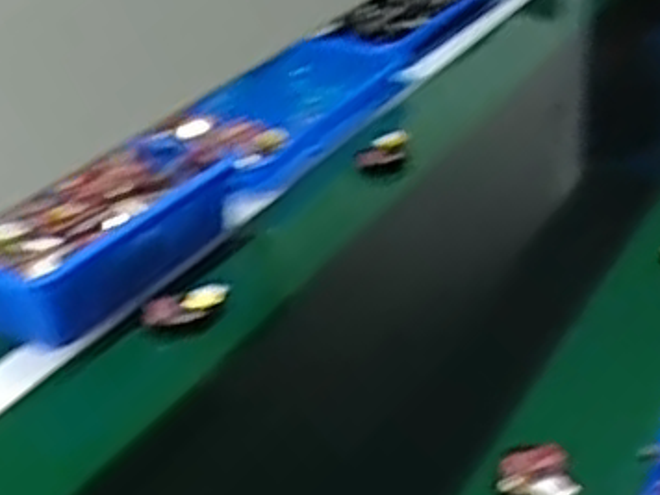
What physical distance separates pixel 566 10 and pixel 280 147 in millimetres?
799

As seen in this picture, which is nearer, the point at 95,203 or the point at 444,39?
the point at 95,203

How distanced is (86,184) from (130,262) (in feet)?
0.43

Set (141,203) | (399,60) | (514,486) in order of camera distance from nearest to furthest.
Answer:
1. (514,486)
2. (141,203)
3. (399,60)

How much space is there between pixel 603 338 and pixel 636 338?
0.078 ft

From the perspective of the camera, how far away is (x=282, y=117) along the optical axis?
1.26 m

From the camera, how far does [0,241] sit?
0.88 metres

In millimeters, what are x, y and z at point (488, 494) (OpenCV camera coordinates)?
(88, 136, 648)

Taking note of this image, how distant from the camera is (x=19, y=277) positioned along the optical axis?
80.1cm

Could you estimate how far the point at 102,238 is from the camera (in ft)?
2.79

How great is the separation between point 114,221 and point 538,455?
1.260ft

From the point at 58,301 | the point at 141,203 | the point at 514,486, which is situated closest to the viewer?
the point at 514,486

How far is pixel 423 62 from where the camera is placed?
1316 millimetres

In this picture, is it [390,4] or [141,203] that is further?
[390,4]

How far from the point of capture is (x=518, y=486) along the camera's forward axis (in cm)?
64.9

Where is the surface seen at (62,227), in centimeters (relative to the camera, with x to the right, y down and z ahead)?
(-19.8, -1.5, 87.7)

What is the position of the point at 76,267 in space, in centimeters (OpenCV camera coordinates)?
(-17.2, 1.4, 80.5)

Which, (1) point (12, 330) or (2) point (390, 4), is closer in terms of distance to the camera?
(1) point (12, 330)

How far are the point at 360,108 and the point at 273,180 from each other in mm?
200

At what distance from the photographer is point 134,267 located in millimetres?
851

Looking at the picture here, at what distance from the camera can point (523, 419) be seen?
2.806ft

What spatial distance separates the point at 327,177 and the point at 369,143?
0.173 feet

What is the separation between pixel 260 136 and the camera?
1103 millimetres
